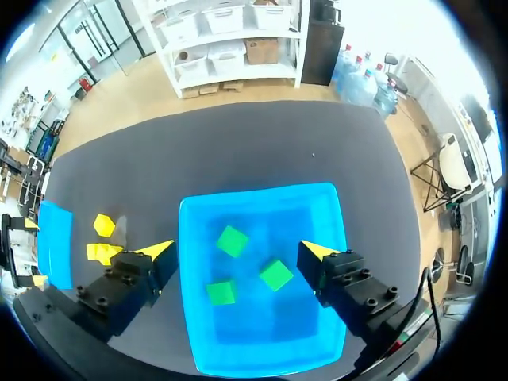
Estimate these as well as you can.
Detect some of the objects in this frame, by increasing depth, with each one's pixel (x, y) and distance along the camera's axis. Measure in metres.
- yellow block: [320, 252], 0.087 m
- green cube: [276, 275], 0.166 m
- green cube: [219, 294], 0.170 m
- green cube: [232, 240], 0.197 m
- large water bottle: [360, 89], 0.822 m
- large water bottle: [348, 67], 0.890 m
- white storage bin: [190, 62], 0.987 m
- white storage bin: [227, 57], 1.011 m
- cardboard box: [259, 51], 1.060 m
- white metal shelf: [283, 69], 1.158 m
- cardboard box: [232, 86], 1.276 m
- cardboard box: [210, 88], 1.298 m

